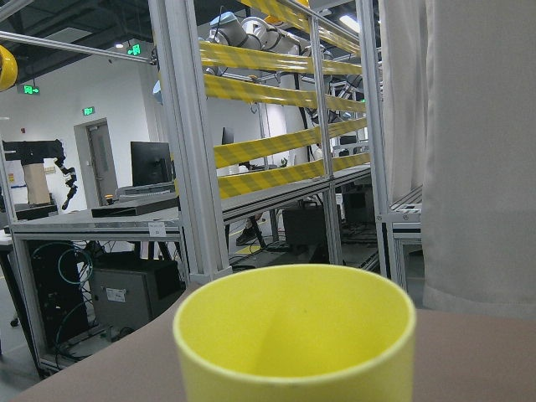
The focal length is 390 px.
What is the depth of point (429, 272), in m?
0.85
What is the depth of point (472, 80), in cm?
76.4
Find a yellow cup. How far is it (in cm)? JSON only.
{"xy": [307, 332], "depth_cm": 16.0}
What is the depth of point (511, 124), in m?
0.74
